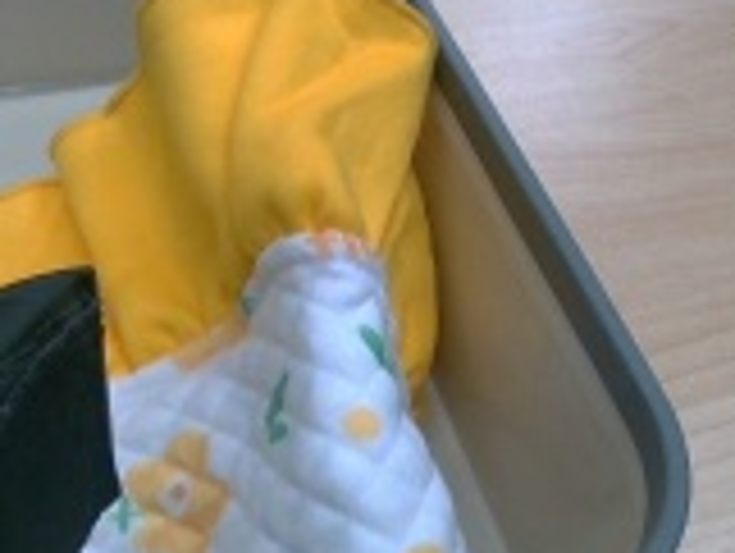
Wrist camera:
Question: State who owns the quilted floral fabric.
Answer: I can't tell from the photo who owns the quilted floral fabric.

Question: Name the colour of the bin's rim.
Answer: The bin's rim is grey.

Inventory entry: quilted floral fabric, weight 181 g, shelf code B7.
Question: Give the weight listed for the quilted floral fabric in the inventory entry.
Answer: The listed weight is 181 g.

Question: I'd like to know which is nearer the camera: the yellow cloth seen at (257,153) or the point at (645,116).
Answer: The yellow cloth seen at (257,153).

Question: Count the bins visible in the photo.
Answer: One bin

